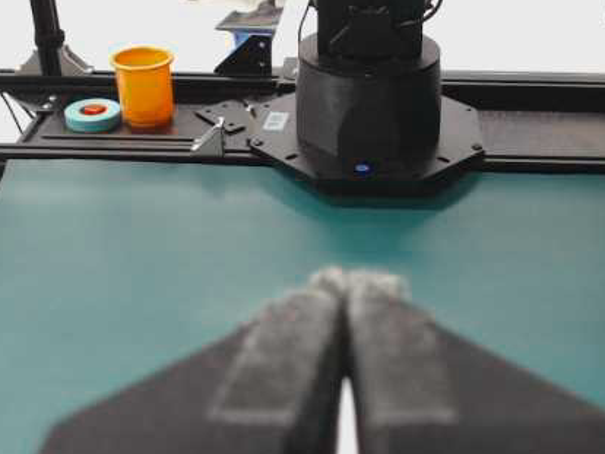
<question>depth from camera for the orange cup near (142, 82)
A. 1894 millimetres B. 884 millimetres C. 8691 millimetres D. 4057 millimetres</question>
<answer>B.</answer>
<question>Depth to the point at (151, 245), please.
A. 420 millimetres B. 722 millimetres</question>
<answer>B.</answer>
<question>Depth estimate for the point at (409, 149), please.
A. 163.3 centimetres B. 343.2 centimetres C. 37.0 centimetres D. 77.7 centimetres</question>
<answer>D.</answer>
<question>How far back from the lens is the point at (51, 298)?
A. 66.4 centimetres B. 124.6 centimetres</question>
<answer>A.</answer>
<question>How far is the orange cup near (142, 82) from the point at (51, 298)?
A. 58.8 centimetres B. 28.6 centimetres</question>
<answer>B.</answer>
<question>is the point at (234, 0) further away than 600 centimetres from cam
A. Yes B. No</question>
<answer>B.</answer>
